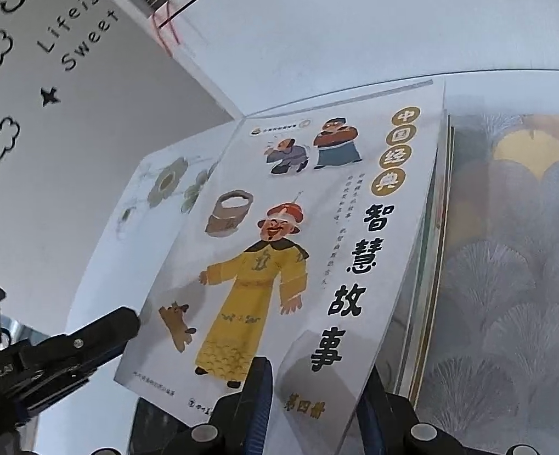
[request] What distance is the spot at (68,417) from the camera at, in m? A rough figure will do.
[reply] 0.33
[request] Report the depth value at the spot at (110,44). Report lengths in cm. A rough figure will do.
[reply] 130
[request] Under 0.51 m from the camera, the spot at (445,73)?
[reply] Yes
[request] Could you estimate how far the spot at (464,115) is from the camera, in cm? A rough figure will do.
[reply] 23
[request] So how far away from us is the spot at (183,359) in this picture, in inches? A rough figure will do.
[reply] 7
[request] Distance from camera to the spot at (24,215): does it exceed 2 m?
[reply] No
